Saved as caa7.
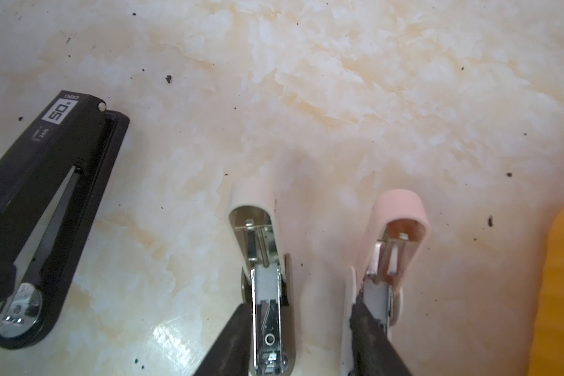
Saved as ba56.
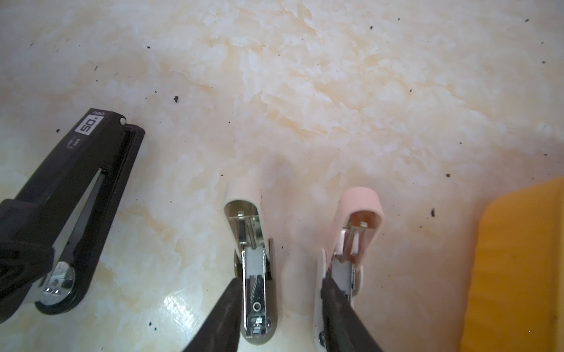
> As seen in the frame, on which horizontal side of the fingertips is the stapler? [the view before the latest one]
left
